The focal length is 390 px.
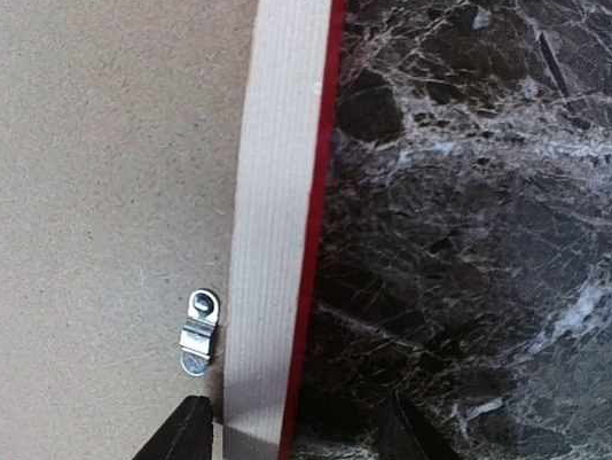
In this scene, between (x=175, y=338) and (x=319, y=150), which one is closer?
(x=319, y=150)

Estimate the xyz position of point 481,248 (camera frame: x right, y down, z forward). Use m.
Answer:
(0.043, 0.005, 0.090)

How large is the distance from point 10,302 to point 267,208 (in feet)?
0.35

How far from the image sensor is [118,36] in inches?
3.40

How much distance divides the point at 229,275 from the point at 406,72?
62 millimetres

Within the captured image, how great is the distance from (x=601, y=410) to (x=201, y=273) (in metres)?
0.13

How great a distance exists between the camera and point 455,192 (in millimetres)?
89

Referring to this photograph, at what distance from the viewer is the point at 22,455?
13.3cm

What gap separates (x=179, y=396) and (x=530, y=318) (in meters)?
0.10

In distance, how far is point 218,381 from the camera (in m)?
0.10

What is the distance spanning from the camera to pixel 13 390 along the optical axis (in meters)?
0.12

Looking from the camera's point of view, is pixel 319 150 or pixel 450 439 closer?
pixel 319 150

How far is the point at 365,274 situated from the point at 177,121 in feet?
0.20

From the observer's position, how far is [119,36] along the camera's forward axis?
0.09 meters

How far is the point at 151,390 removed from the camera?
10.5cm

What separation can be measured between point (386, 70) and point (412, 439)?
82mm

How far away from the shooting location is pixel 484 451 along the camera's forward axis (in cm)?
10.0

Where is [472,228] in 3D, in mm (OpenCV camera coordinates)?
(41, 0, 90)

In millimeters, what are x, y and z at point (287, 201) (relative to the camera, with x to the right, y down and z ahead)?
(-4, -6, 78)

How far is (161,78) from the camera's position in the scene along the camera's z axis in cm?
8.7
